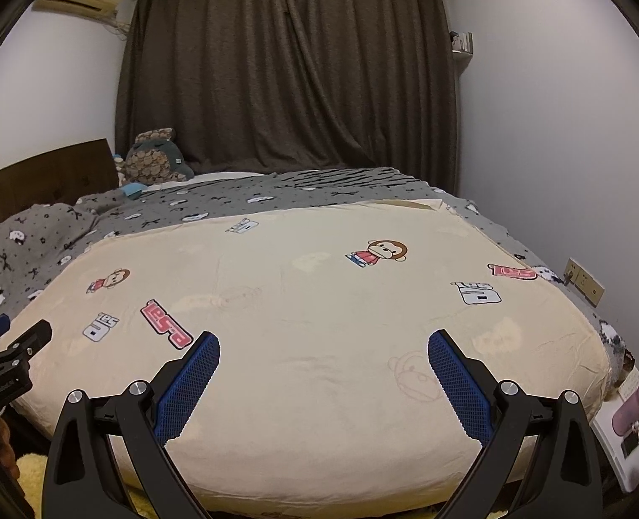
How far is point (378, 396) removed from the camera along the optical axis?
215 millimetres

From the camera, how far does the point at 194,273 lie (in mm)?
441

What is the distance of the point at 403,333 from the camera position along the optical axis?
28.6 centimetres

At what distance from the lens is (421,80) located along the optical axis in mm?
1361

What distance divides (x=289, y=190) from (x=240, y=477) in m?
0.91

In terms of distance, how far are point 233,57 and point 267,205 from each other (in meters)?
1.35

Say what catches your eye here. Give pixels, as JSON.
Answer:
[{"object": "pink bottle", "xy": [635, 411]}]

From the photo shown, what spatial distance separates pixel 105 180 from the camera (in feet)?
4.05

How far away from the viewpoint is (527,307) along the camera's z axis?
0.28 meters

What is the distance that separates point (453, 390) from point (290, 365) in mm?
207

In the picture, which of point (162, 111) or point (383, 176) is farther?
point (162, 111)

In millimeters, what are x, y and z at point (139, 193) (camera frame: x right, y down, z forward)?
(-1063, -391, 1227)

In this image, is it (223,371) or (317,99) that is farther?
(317,99)

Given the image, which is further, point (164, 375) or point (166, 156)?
point (166, 156)

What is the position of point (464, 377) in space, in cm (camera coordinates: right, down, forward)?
(5.0, 4.0, 7.2)

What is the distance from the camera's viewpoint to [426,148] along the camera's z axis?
5.222 feet

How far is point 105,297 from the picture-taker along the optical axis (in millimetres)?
379

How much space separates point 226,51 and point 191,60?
0.28 metres
